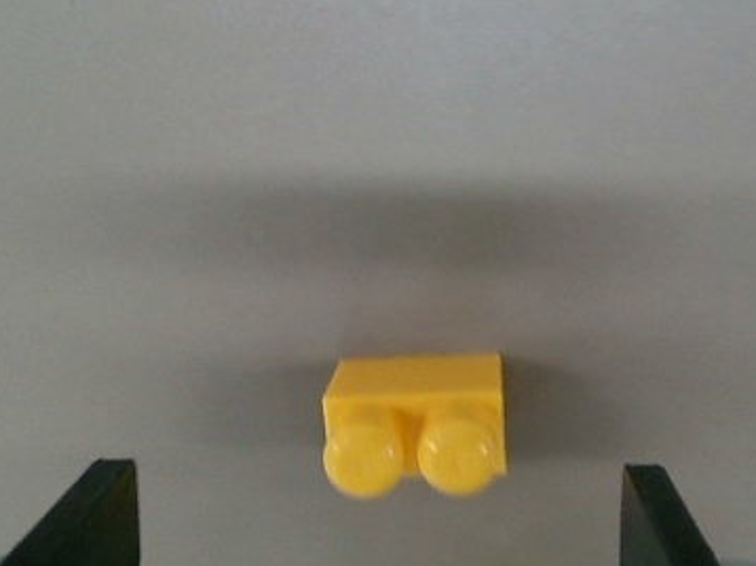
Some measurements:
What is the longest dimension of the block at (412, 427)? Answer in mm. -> 62 millimeters
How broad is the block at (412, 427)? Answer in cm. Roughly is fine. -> 4 centimeters
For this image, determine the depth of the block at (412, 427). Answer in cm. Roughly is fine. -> 29 centimeters
